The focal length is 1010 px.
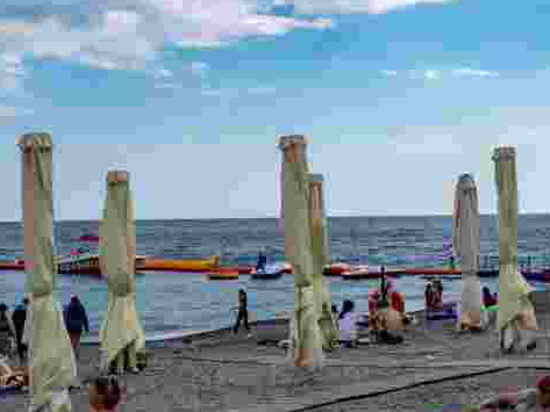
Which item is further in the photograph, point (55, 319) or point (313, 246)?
point (313, 246)

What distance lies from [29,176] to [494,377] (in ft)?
20.3

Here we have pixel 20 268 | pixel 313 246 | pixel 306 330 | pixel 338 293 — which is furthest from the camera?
pixel 20 268

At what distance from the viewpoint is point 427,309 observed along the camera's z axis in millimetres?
25270

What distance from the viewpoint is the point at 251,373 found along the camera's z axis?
15542mm

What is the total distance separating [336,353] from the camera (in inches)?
717

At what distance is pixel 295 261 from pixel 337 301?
27206 millimetres

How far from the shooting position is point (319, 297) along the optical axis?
18.7 meters

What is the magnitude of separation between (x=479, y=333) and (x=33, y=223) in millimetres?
11757

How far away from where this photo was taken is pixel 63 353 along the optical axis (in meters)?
11.0

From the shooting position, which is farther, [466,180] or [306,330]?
[466,180]

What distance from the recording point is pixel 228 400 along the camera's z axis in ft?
41.2

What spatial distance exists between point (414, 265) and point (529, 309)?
174 feet

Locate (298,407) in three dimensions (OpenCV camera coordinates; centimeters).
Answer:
(25, 221, 1102)

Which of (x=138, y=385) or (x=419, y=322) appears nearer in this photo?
(x=138, y=385)

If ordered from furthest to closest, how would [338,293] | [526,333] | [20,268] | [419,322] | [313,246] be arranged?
[20,268] → [338,293] → [419,322] → [313,246] → [526,333]

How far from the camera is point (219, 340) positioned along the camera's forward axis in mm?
23443

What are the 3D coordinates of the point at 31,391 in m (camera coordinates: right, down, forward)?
(-2.66, 2.03, 10.98)

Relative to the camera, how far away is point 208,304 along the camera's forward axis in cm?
4400

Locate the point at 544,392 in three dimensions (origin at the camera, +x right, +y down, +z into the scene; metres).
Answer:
(2.38, 1.65, 8.94)

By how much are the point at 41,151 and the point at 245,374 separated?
5.68m

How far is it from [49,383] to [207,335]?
14.5m

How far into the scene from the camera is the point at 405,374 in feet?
44.7
